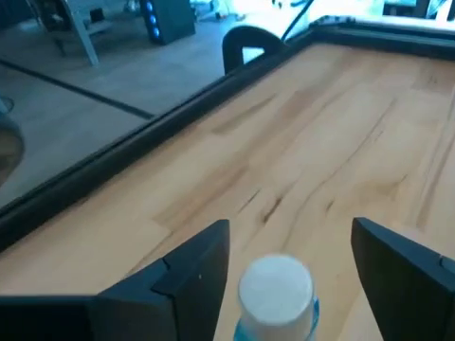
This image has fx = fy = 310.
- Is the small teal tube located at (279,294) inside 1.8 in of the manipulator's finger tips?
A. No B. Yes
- B
